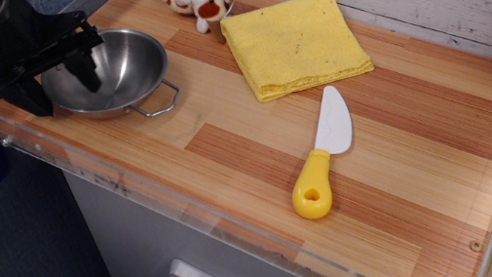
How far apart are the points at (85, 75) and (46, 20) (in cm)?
4.9
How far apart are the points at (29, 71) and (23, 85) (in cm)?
1.7
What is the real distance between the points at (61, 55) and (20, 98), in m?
0.047
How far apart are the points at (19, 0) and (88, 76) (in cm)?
7.2
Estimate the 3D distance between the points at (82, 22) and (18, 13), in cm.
4.2
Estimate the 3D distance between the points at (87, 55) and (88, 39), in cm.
1.6
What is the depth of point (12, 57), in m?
0.413
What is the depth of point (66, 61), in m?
0.431
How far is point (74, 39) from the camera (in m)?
0.433
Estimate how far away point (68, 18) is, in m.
0.425
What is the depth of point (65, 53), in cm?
42.9
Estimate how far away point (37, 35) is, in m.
0.422
